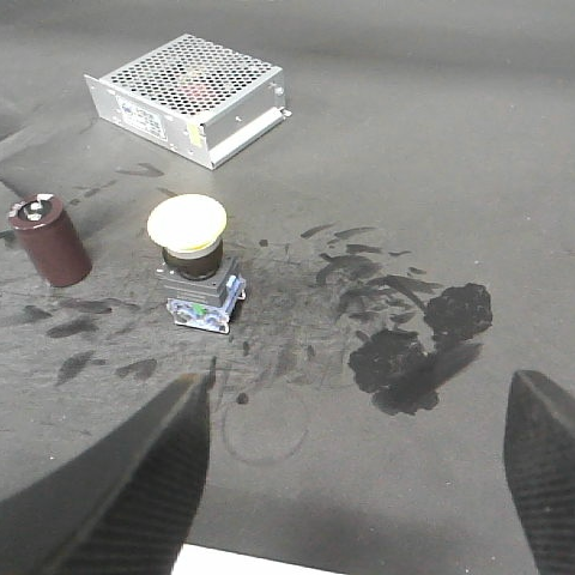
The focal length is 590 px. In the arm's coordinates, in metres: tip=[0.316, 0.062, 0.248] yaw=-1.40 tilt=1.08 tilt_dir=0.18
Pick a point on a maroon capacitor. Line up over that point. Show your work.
Maroon capacitor: at (41, 222)
Spot straight below the gripper: below the image
Error right in the image ≈ -0.176 m
Error up in the image ≈ 0.181 m
Image right, in the arm's axes = (cos(yaw), sin(yaw)) = (cos(-1.40), sin(-1.40)) = (0.170, -0.985)
Image up, in the arm's axes = (-sin(yaw), cos(yaw)) = (0.985, 0.170)
Move = error right * image right + error up * image up = -0.176 * (0.170, -0.985) + 0.181 * (0.985, 0.170) = (0.148, 0.204) m
Target = tip + move = (0.316, 0.062) + (0.148, 0.204) = (0.464, 0.266) m
Distance to move = sqrt(0.148^2 + 0.204^2) = 0.252 m
Lined up before the move (within 0.02 m)? 0.252 >= 0.02, so no
